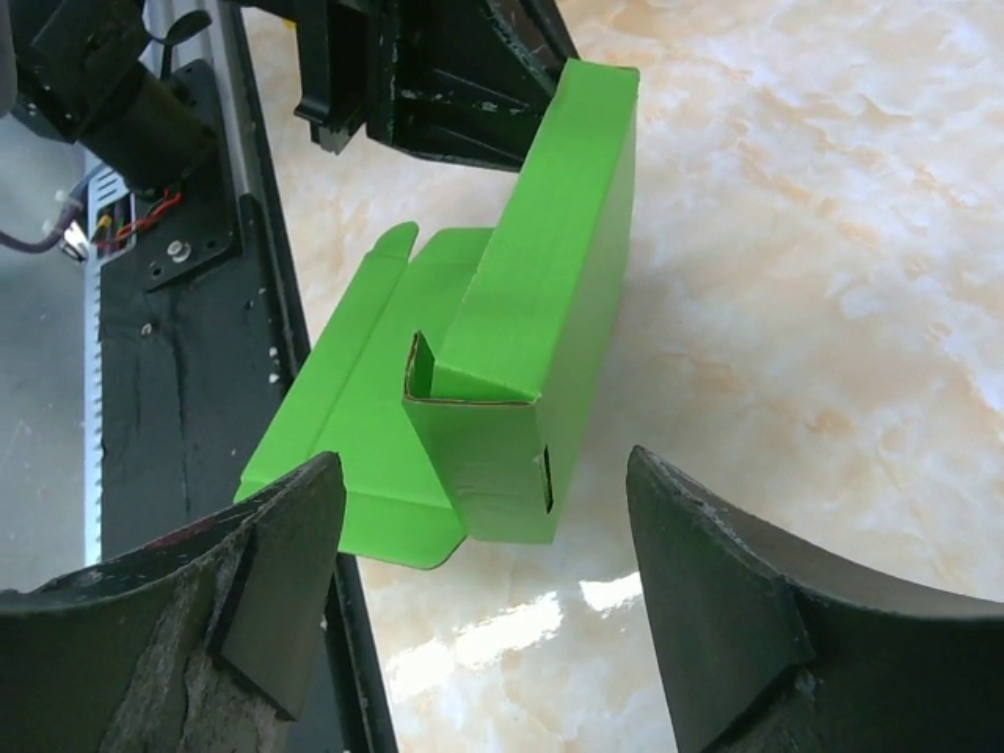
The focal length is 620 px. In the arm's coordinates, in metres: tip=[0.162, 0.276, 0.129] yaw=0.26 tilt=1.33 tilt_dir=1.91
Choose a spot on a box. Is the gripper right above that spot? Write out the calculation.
Box: at (518, 361)
Spot straight below the gripper: (488, 467)
Error right in the image ~ 0.013 m
Error up in the image ~ 0.015 m
Image right, in the arm's axes = (cos(yaw), sin(yaw)) = (cos(0.26), sin(0.26)) = (0.966, 0.257)
Image up, in the arm's axes = (-sin(yaw), cos(yaw)) = (-0.257, 0.966)
Move = error right * image right + error up * image up = 0.013 * (0.966, 0.257) + 0.015 * (-0.257, 0.966) = (0.009, 0.018) m
Target = tip + move = (0.162, 0.276) + (0.009, 0.018) = (0.171, 0.294) m
Length of the move = sqrt(0.009**2 + 0.018**2) = 0.02012 m
Lined up (within 0.02 m)? 0.02012 >= 0.02, so no
